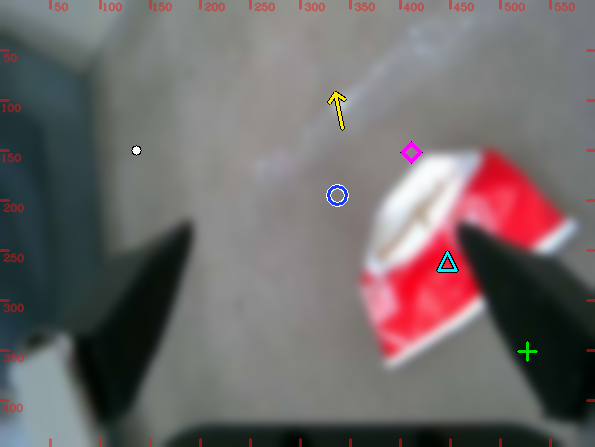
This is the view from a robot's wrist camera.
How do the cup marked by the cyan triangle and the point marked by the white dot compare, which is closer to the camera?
cup marked by the cyan triangle
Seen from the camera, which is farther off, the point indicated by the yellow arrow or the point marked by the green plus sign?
point indicated by the yellow arrow
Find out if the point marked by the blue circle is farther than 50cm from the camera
Nope.
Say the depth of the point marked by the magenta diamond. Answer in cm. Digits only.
31.2
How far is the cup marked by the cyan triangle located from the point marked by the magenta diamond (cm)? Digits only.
9.3
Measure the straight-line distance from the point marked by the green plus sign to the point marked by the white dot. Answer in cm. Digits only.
66.8
